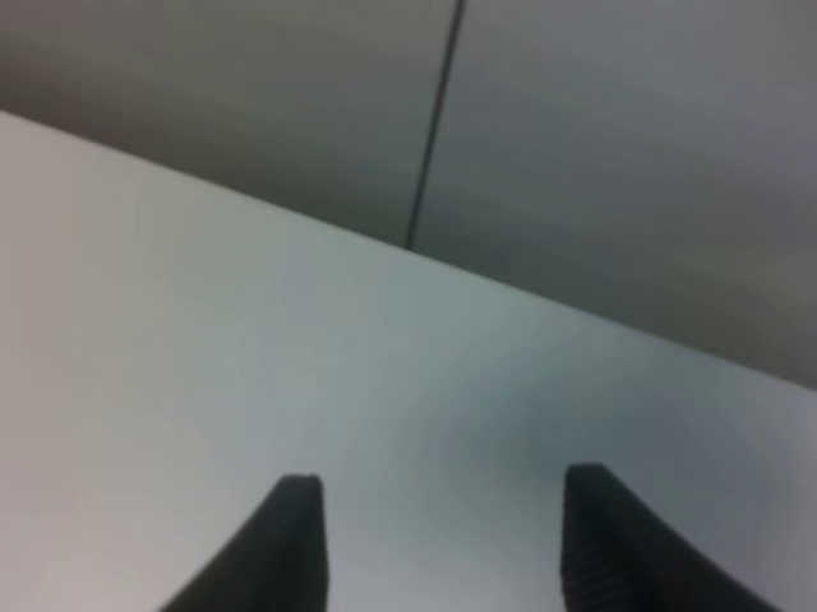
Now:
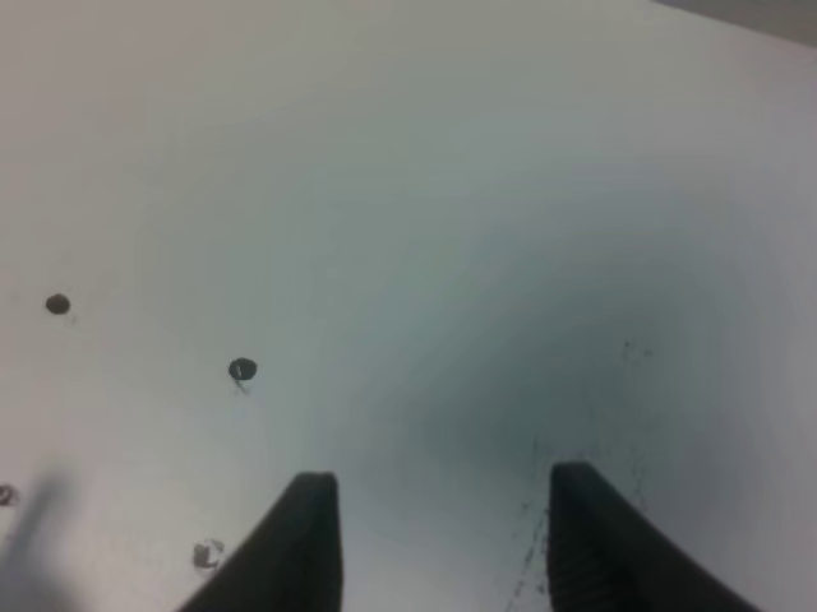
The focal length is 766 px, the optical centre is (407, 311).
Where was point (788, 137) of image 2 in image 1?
[760, 470]
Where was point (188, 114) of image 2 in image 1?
[78, 414]
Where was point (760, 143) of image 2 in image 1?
[726, 476]
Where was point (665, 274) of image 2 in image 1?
out of view
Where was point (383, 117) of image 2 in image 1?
[297, 425]
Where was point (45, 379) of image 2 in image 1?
out of view
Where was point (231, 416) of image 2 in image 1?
out of view
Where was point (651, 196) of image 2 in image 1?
hidden
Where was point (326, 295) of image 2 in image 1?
out of view
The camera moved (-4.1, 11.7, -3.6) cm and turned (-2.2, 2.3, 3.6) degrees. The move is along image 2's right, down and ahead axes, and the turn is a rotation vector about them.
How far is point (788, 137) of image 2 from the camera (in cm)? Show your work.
In image 1: (760, 470)
Lens distortion: small
With the camera's turn undone = (760, 470) rotated by (2.2, -2.3, -3.6) degrees = (729, 416)
Disparity in y = 416 - 137 = 279 px
Pixels from centre = 416 - 311 = 105 px
Depth = (focal length * move down - pixels from centre * move ahead) / disparity = (766 * 11.7 - 105 * (-3.6)) / 279 = (8962.2 - (-378)) / 279 = 9340.2 / 279 = 33.5 cm
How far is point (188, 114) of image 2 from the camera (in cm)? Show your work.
In image 1: (78, 414)
Lens distortion: small
With the camera's turn undone = (78, 414) rotated by (2.2, -2.3, -3.6) degrees = (49, 407)
Disparity in y = 407 - 114 = 293 px
Pixels from centre = 407 - 311 = 96 px
Depth = (focal length * move down - pixels from centre * move ahead) / disparity = (766 * 11.7 - 96 * (-3.6)) / 293 = (8962.2 - (-345.6)) / 293 = 9307.8 / 293 = 31.8 cm
